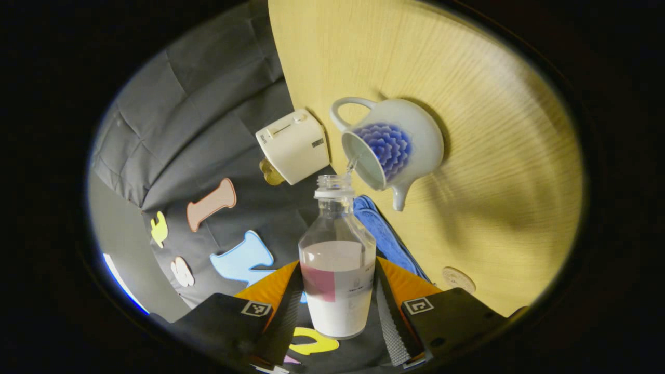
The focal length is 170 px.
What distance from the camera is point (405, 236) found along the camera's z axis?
0.34m

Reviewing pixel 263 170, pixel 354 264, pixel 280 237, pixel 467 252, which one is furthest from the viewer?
pixel 280 237

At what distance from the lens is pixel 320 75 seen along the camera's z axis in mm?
214

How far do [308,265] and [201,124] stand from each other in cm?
64.7

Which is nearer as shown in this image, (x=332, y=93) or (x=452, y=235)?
(x=452, y=235)

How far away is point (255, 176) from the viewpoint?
0.62 meters

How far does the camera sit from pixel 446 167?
12.9cm

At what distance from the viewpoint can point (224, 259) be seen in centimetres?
51.3

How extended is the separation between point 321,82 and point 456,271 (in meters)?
0.44

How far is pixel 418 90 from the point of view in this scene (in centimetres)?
9.8

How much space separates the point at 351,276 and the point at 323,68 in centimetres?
29.7

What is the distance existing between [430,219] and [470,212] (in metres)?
0.09

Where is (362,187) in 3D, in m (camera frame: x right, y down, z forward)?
(0.078, -0.006, 0.436)

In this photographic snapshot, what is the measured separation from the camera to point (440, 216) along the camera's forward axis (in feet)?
0.59

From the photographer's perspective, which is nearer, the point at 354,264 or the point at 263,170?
the point at 354,264

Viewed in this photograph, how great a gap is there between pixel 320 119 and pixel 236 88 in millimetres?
374

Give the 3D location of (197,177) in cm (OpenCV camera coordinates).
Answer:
(-66.5, -6.9, 61.1)

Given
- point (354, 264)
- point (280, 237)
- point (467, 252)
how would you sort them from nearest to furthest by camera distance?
1. point (354, 264)
2. point (467, 252)
3. point (280, 237)

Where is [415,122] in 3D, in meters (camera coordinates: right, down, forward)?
(0.058, -0.054, 0.098)

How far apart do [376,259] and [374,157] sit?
0.331 feet

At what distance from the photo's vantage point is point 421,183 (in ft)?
0.60

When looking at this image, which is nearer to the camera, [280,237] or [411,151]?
[411,151]

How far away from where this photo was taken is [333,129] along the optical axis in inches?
13.62
